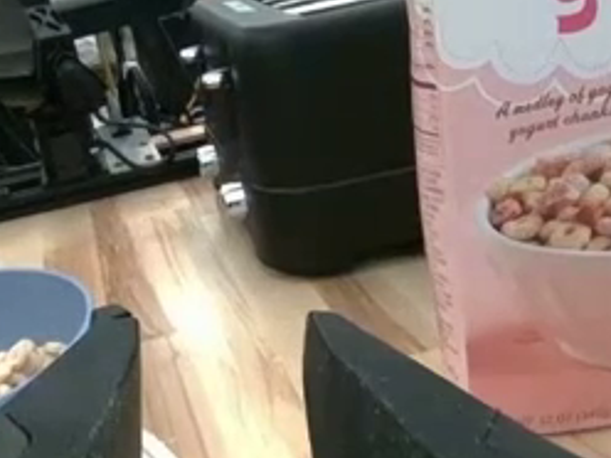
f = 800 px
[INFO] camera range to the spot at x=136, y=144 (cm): 75.8
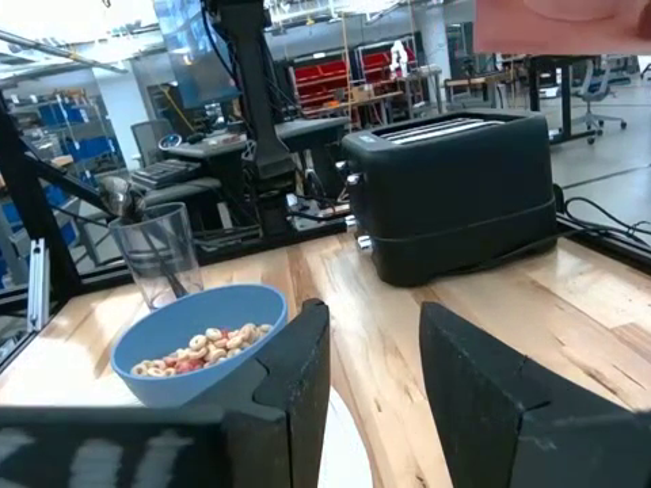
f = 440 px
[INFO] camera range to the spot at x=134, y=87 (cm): 407.6
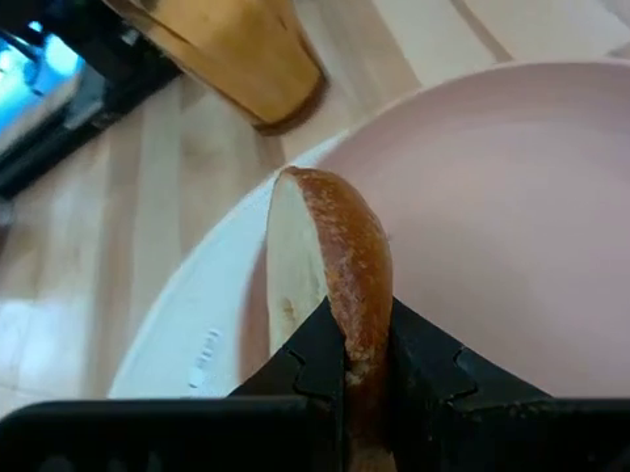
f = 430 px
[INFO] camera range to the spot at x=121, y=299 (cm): 29.8
